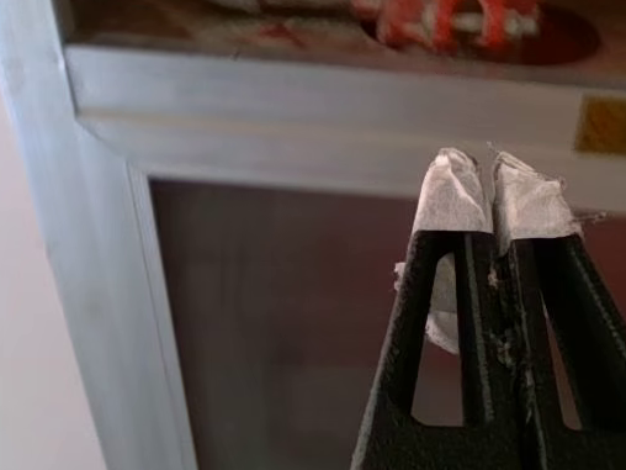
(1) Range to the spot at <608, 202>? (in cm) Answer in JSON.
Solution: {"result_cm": 40.4}
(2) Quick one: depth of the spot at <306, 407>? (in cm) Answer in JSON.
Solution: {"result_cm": 55.4}
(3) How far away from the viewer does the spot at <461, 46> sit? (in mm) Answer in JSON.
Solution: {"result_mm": 408}
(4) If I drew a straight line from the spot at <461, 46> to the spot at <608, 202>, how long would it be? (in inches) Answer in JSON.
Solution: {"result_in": 4.4}
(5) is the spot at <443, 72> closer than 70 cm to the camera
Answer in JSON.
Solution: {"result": true}
